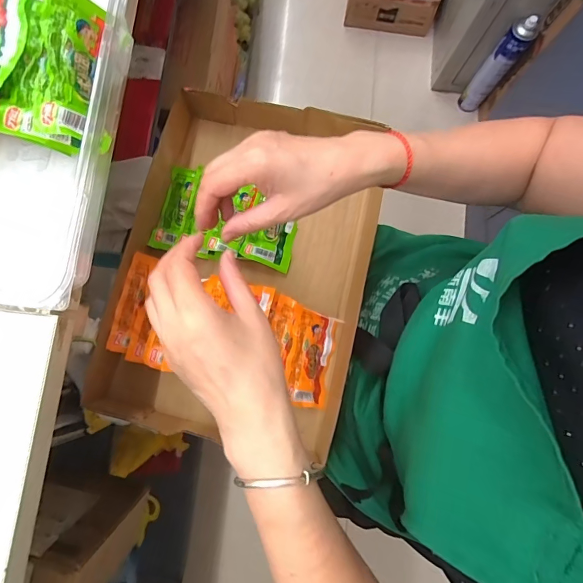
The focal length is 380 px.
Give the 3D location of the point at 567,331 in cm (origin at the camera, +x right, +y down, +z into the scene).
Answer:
(14.6, 2.1, 21.5)

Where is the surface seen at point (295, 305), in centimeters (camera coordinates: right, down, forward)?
(0.3, 1.6, 46.7)

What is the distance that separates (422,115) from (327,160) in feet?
4.180

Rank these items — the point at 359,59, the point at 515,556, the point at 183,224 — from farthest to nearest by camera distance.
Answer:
1. the point at 359,59
2. the point at 183,224
3. the point at 515,556

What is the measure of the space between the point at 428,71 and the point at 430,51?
0.313 ft

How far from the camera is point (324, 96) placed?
1.361 metres

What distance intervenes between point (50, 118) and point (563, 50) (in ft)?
3.189

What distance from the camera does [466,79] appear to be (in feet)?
4.034

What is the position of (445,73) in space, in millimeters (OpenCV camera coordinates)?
(491, -703, 1218)

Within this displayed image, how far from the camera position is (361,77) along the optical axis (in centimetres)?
133.5

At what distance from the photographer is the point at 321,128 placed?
0.491m

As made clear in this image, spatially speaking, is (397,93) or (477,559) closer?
(477,559)

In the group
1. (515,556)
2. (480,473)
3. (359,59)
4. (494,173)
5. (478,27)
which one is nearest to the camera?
(515,556)

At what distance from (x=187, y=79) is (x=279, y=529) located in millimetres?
890

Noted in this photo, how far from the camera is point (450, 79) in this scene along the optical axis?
123.7 centimetres

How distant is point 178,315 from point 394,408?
211 mm

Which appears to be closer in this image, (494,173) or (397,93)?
(494,173)

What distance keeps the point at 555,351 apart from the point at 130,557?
3.423 ft

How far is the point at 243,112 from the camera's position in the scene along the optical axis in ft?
1.588

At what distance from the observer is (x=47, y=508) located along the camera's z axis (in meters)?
0.478

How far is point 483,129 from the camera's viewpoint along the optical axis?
0.330m

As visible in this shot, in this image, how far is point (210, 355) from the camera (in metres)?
0.237

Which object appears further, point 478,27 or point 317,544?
point 478,27
